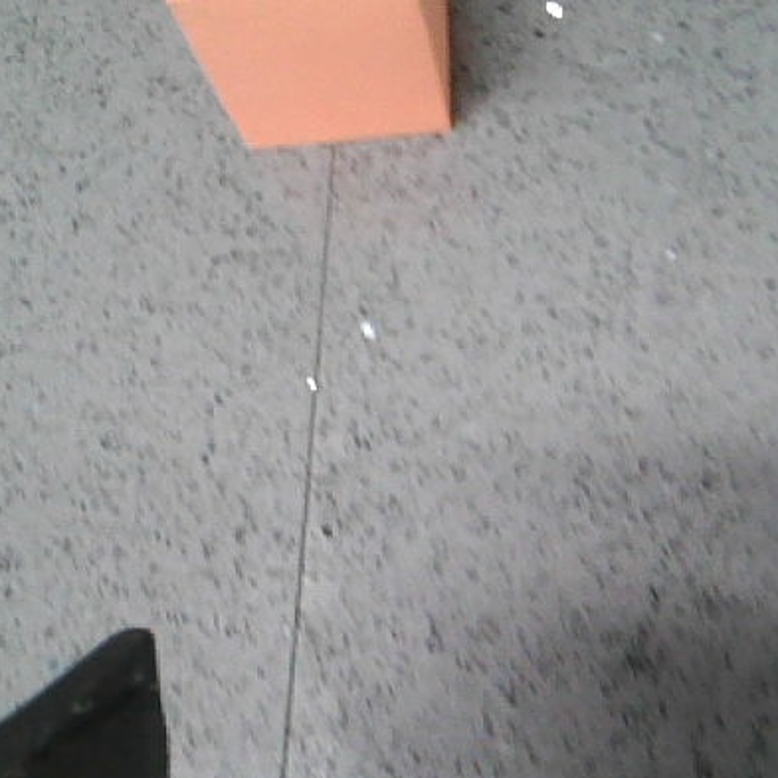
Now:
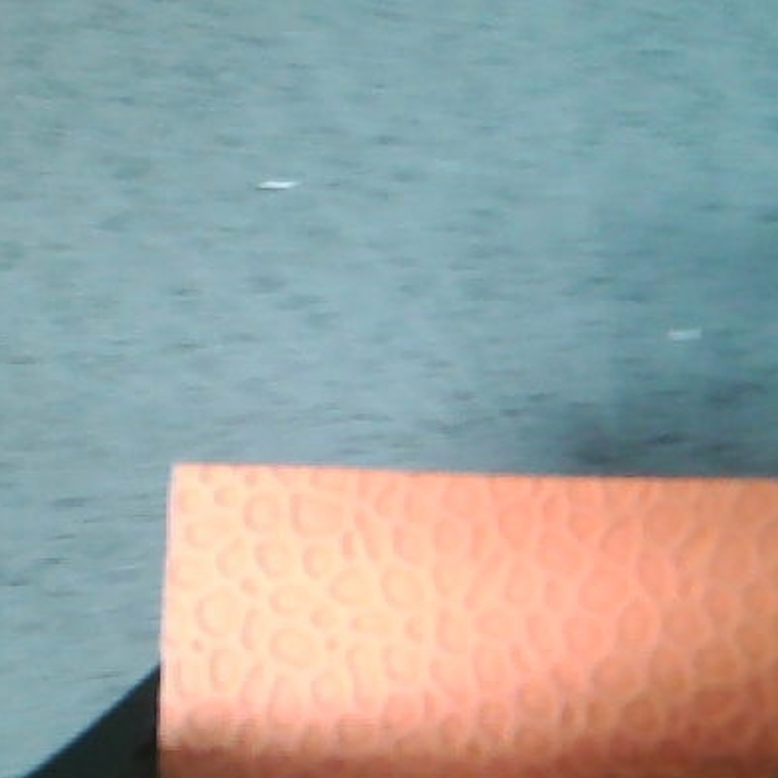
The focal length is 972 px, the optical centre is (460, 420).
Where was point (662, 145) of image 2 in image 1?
out of view
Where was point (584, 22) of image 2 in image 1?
out of view
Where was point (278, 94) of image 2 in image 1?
out of view
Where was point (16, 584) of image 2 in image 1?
out of view
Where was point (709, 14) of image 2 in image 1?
out of view
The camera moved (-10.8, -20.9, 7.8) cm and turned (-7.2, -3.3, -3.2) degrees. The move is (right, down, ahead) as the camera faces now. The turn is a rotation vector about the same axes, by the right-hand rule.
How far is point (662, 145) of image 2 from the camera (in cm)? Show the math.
Same point in image 1: out of view, so can't triangulate
Depth by eye ≈ 23.7 cm
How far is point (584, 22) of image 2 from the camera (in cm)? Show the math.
Same point in image 1: out of view, so can't triangulate
Depth by eye ≈ 24.7 cm
